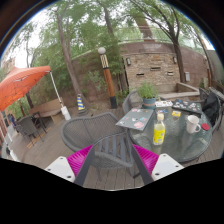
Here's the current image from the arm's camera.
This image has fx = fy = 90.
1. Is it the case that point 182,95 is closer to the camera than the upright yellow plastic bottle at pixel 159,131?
no
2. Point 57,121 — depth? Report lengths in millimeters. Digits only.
2836
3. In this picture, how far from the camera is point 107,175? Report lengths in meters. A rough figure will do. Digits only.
1.03
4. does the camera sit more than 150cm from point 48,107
yes
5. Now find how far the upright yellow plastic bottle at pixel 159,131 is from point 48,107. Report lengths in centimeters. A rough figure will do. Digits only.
404
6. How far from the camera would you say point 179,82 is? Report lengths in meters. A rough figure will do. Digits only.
3.02
